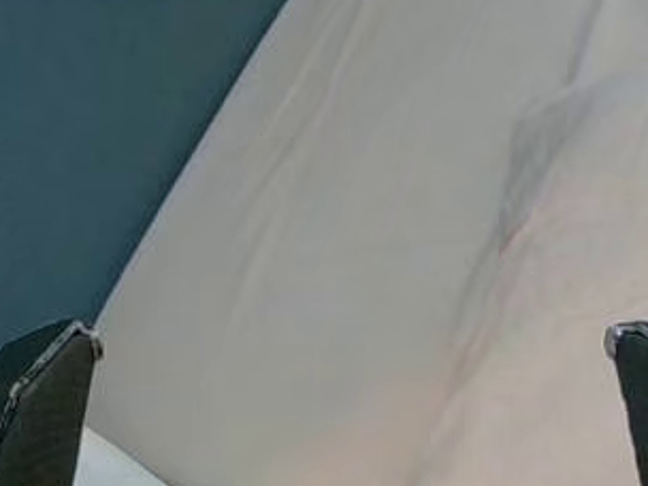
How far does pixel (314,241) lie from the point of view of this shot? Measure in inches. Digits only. 29.4
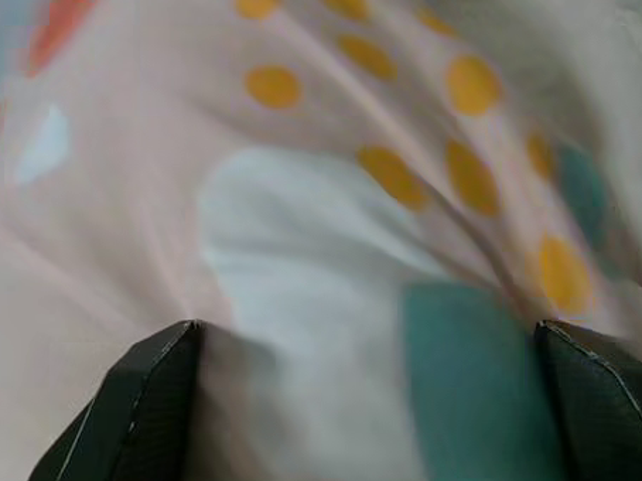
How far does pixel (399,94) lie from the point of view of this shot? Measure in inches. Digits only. 4.9
